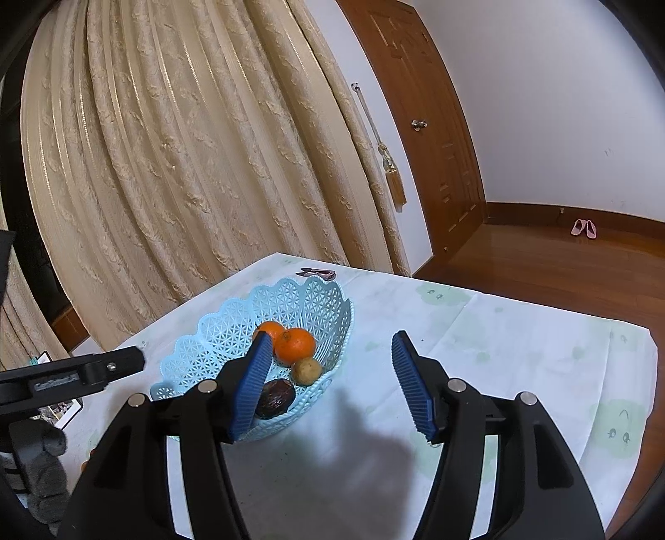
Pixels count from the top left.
Between the spot at pixel (411, 69) and the pale green printed tablecloth at (520, 353), which is nearer the lens?
The pale green printed tablecloth at (520, 353)
What's the range from the camera to the spot at pixel (389, 383)?
18.5 cm
Which is closest to the camera between the spot at pixel (147, 354) and the spot at pixel (476, 127)?
The spot at pixel (147, 354)
